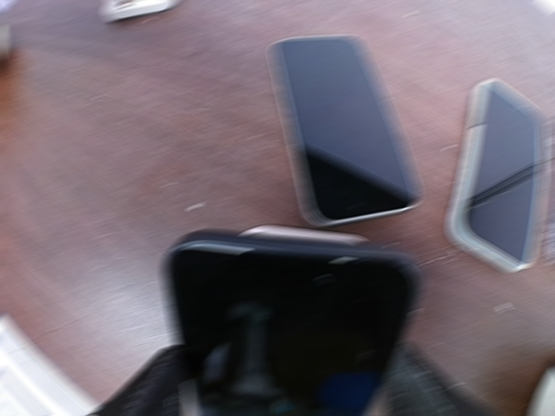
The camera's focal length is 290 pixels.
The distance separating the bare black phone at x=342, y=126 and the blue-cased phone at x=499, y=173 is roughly 12.2 cm.
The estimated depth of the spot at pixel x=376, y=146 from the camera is 17.8 cm.
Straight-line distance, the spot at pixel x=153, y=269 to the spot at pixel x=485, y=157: 23.6 cm.
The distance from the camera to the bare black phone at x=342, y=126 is 18.2 cm.
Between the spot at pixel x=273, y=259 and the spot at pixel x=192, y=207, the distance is 11.6 cm.
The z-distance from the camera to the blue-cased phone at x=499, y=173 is 17.3 cm.
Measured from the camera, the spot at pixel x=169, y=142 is 18.5 cm away.
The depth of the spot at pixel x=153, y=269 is 16.4 cm.
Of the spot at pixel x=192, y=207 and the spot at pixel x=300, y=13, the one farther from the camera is the spot at pixel x=300, y=13.
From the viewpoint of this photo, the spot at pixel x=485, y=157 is 17.6 cm away.
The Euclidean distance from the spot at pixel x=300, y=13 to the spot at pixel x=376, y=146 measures 14.6 cm.
